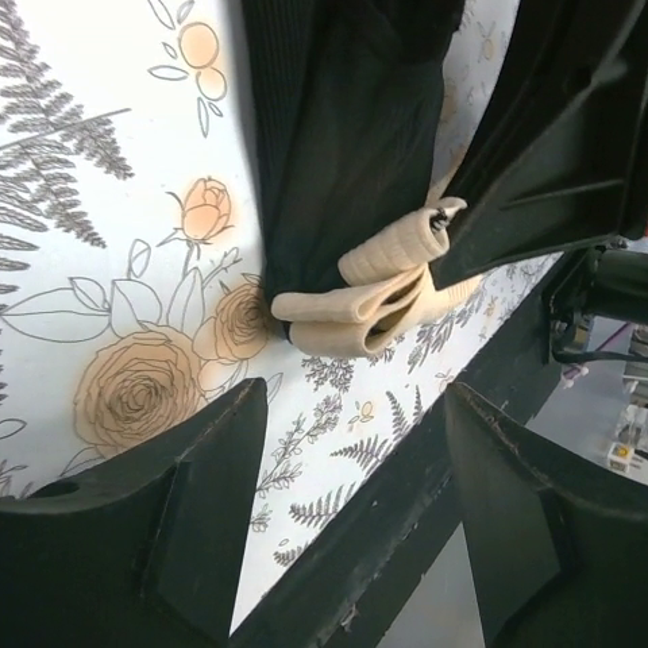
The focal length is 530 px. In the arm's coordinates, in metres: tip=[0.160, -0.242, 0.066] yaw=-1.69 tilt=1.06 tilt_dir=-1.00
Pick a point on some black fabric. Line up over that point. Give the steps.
Black fabric: pixel (365, 70)
Spot straight below the gripper: (236, 357)
Gap right in the picture ≈ 0.043 m
Gap up in the picture ≈ 0.092 m
Picture right, in the arm's axes = (cos(yaw), sin(yaw)) = (cos(-1.69), sin(-1.69)) = (-0.119, -0.993)
Picture up, in the arm's axes = (-sin(yaw), cos(yaw)) = (0.993, -0.119)
Move = gap right × picture right + gap up × picture up = 0.043 × (-0.119, -0.993) + 0.092 × (0.993, -0.119) = (0.086, -0.054) m
New position = tip + move = (0.160, -0.242) + (0.086, -0.054) = (0.246, -0.296) m
Length of the move = √(0.086² + (-0.054)²) = 0.102 m
Already lined up (within 0.02 m)? 0.102 ≥ 0.02, so no
